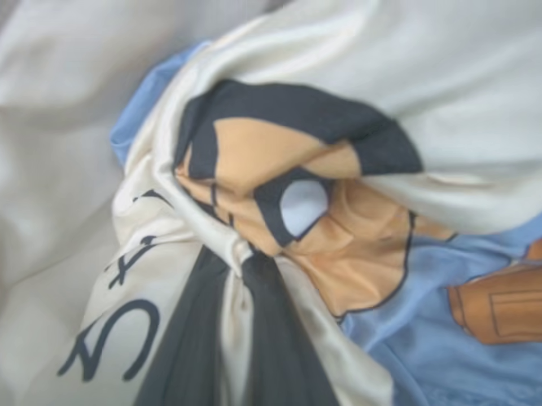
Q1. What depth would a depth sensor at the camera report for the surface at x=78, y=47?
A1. Estimated at 10cm.

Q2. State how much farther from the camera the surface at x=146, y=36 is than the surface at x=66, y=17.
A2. It's 2cm farther away.

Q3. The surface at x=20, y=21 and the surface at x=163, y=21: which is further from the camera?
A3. The surface at x=163, y=21 is the farther one.

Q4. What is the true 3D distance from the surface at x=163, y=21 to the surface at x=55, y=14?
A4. About 4cm, straight-line.

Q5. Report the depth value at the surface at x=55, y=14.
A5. 9cm, roughly.

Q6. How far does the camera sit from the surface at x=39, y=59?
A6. Maybe 9cm.

